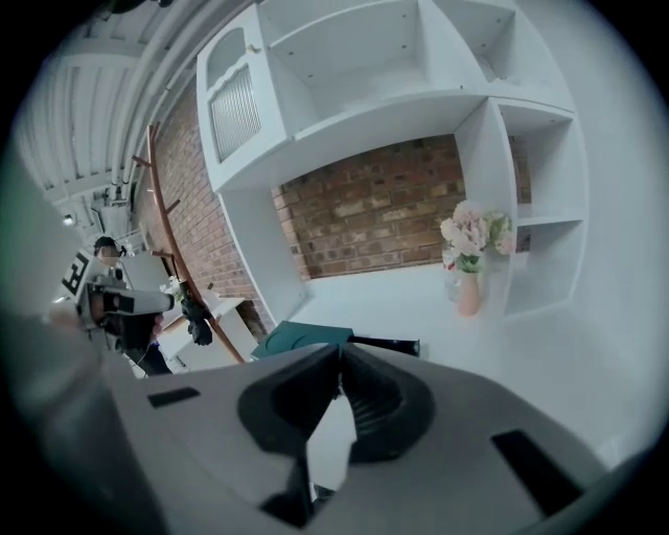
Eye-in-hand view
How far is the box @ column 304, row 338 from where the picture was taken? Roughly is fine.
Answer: about 38 cm
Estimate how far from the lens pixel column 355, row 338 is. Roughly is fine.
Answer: about 36 cm
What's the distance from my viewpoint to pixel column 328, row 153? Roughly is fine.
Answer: about 39 cm
